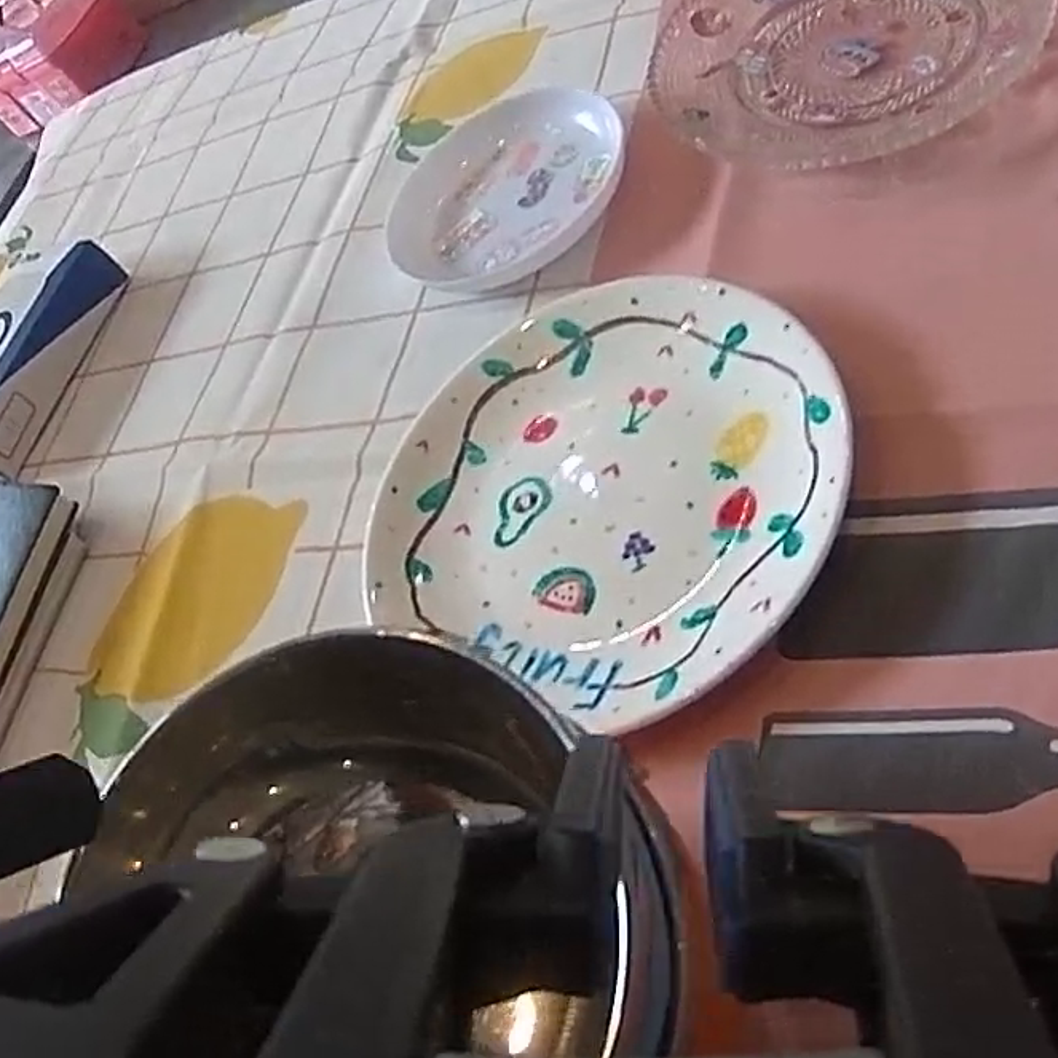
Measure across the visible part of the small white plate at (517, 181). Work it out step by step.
Real size ≈ 9.9 cm
Edges: (397, 266), (619, 114)
Size in the image = sqrt((619 - 397)^2 + (266 - 114)^2) = 269 px
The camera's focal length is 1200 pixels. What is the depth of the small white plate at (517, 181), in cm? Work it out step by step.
Depth = focal length * real size / size in the image = 1200 * 9.9 / 269 = 44.2 cm
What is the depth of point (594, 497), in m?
0.339
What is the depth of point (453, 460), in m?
0.366
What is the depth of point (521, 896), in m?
0.092
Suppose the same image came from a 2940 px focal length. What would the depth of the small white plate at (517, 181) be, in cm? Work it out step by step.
Depth = focal length * real size / size in the image = 2940 * 9.9 / 269 = 108.2 cm
